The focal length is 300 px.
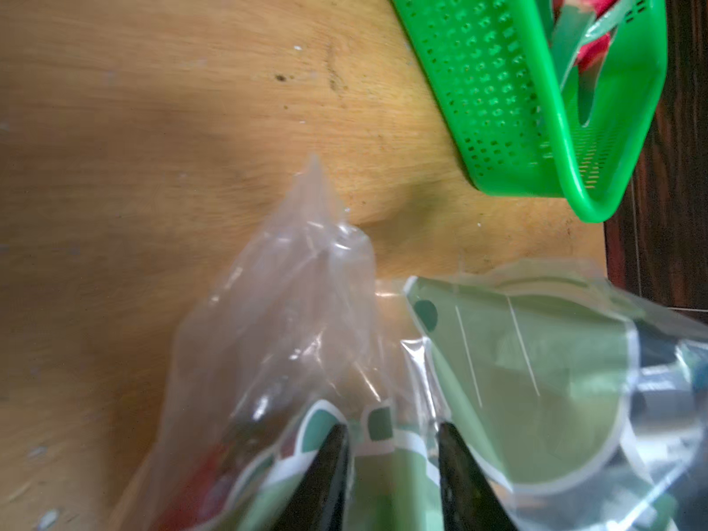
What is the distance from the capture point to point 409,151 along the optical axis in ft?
0.722

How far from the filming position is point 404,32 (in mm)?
218

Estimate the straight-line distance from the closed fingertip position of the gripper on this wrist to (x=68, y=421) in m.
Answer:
0.122

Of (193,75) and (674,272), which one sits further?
(674,272)

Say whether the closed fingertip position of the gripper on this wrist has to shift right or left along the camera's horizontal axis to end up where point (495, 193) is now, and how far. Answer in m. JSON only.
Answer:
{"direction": "right", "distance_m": 0.110}

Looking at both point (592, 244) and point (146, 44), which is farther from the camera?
point (592, 244)

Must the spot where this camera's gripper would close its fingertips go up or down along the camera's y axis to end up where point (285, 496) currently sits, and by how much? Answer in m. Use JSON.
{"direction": "down", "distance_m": 0.019}

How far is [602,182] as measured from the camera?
0.220 m

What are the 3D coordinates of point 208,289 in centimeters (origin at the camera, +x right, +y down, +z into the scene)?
(-6.7, 1.1, 15.0)

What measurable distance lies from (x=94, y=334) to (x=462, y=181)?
0.830 feet

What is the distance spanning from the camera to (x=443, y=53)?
199mm

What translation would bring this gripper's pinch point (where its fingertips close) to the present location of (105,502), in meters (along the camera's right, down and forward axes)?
(-0.110, 0.037, 0.037)

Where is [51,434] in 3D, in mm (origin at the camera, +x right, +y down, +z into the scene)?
(-110, 58, 123)

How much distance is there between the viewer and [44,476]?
0.122 metres

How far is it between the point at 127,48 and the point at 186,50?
2.2cm

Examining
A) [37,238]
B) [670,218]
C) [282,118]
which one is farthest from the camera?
[670,218]

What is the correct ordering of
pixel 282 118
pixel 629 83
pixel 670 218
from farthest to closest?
pixel 670 218 → pixel 629 83 → pixel 282 118

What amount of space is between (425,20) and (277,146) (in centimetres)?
13.1

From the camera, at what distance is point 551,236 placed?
350 mm

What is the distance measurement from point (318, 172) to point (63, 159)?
0.342 feet

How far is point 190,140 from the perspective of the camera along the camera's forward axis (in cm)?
14.6

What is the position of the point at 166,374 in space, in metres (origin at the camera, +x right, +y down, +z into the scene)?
(-0.081, 0.045, 0.141)

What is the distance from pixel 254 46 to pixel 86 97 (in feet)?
0.250

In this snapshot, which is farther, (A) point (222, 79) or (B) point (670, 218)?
(B) point (670, 218)

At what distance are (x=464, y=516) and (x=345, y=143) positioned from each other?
18.0 centimetres

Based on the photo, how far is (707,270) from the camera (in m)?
0.390

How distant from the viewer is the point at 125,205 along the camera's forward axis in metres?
0.135
